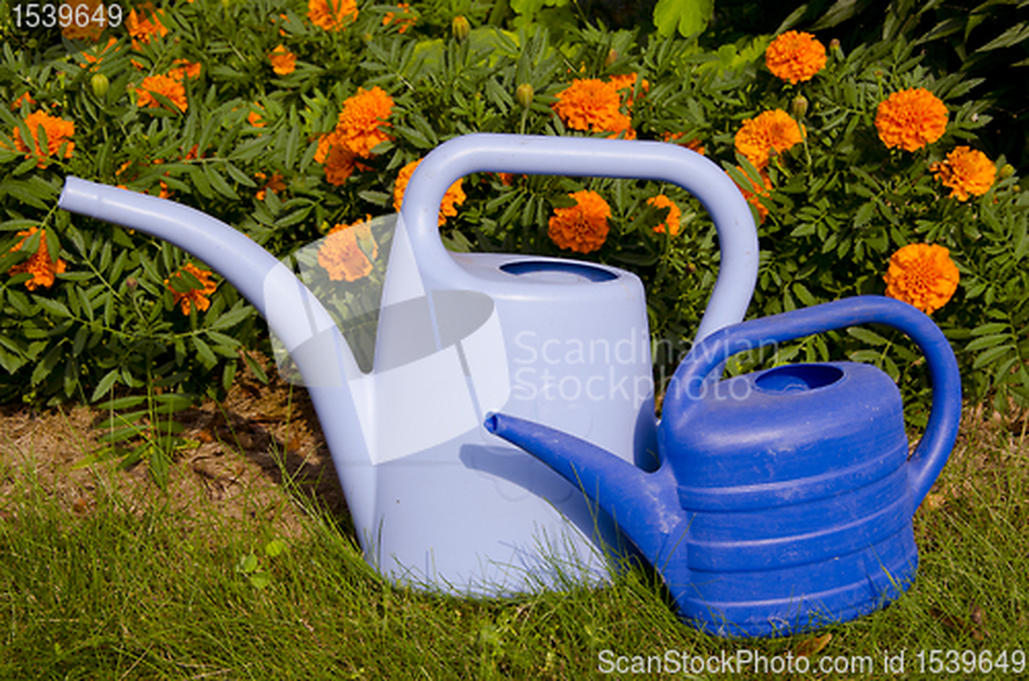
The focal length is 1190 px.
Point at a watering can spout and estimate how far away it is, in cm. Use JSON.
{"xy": [260, 293], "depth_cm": 82.0}
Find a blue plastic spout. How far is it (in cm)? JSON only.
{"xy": [612, 490], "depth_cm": 80.2}
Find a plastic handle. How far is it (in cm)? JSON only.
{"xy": [591, 163], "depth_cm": 80.8}
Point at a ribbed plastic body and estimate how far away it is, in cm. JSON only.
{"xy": [795, 498], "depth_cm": 77.8}
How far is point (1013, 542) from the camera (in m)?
0.90
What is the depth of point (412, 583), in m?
0.85
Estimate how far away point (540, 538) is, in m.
0.84
